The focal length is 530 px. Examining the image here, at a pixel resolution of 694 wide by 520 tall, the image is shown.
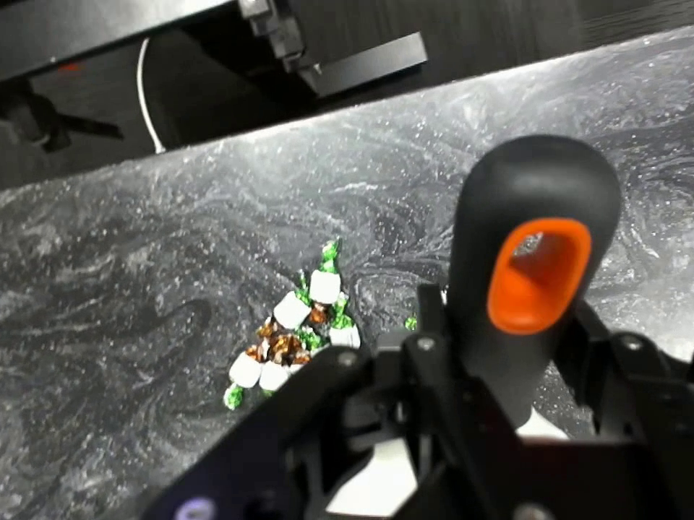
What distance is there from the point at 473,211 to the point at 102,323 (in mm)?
361

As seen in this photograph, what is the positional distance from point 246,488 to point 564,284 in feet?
0.285

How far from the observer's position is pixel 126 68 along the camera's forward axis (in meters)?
1.431

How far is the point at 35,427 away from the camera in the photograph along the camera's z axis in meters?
0.423

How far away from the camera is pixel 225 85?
1.413m

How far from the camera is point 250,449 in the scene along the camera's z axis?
9.2cm

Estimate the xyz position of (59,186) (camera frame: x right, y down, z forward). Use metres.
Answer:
(-0.202, -0.052, 0.397)

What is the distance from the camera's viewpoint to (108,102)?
145.1cm

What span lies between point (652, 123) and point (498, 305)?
12.45 inches

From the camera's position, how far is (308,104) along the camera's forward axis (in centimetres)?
140.3

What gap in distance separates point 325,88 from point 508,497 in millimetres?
1382

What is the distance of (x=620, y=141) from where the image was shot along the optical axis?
0.369m

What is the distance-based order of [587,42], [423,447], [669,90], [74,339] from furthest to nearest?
[587,42], [74,339], [669,90], [423,447]

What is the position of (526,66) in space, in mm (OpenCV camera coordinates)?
(128, -138, 368)

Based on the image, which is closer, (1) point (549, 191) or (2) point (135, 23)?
(1) point (549, 191)

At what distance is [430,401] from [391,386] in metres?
0.022

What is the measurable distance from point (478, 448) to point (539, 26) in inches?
58.50

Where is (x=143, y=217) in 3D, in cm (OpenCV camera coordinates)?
(-14.5, -3.1, 39.6)

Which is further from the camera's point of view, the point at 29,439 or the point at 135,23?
the point at 29,439

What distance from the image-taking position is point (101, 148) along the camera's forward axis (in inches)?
57.79

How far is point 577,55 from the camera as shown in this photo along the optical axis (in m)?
0.365

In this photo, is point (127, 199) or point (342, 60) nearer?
point (127, 199)

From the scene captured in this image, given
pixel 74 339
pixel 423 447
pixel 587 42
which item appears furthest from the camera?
pixel 587 42
